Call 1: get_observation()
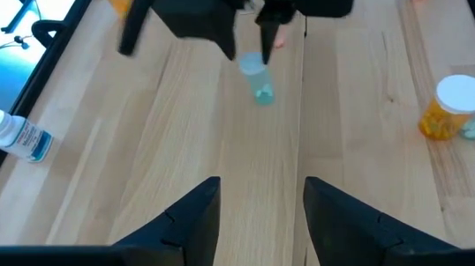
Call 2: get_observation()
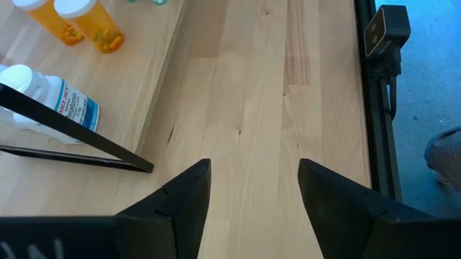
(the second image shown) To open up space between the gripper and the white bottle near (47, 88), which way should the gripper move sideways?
Right.
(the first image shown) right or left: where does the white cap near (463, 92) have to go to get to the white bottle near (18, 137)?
Left.
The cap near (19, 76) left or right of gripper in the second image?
Left.
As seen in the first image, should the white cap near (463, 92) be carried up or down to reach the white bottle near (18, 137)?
Down.
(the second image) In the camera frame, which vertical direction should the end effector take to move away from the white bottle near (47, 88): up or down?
Down.
